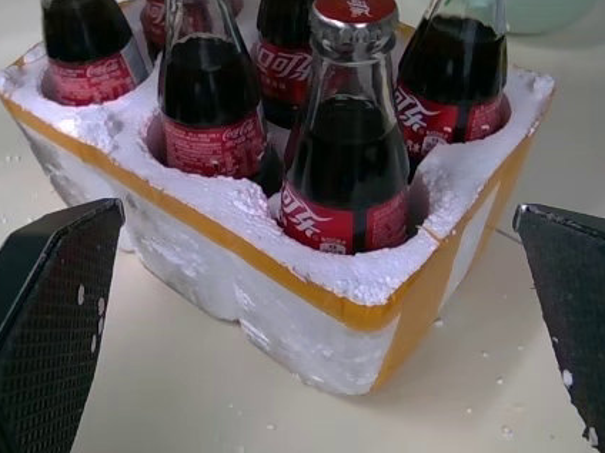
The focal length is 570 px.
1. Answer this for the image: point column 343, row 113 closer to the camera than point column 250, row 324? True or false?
True.
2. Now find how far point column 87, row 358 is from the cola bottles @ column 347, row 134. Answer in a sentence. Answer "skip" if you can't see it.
It's about 130 mm.
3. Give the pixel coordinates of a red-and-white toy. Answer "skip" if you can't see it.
skip
